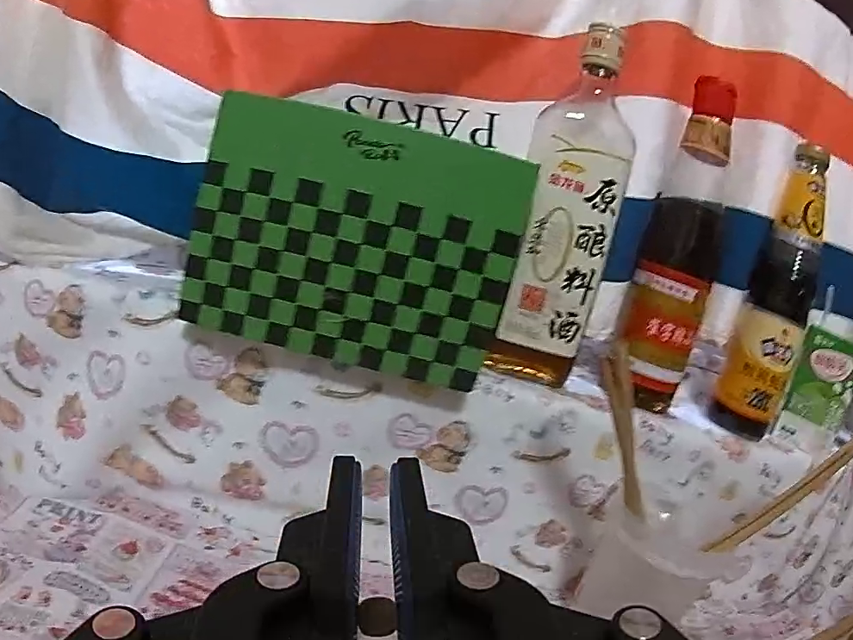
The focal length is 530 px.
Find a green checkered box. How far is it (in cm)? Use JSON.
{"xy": [355, 252], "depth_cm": 27.2}
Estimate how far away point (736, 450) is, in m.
0.32
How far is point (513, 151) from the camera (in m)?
0.38
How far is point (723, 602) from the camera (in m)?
0.35
